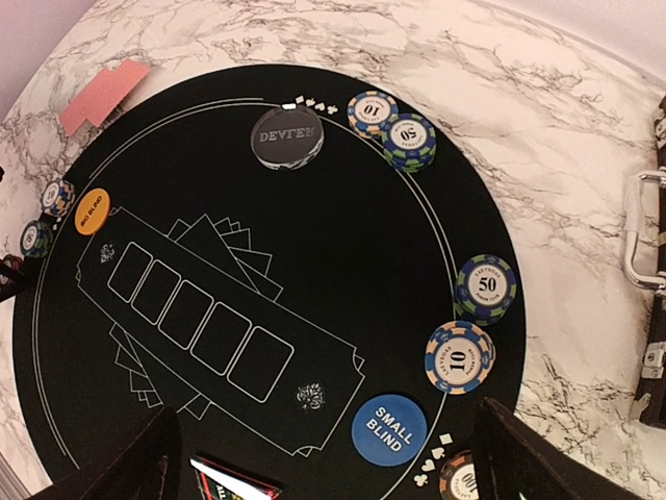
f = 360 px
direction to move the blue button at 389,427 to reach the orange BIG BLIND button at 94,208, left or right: left
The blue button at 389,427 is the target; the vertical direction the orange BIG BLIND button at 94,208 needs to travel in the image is down.
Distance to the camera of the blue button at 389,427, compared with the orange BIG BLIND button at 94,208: closer.
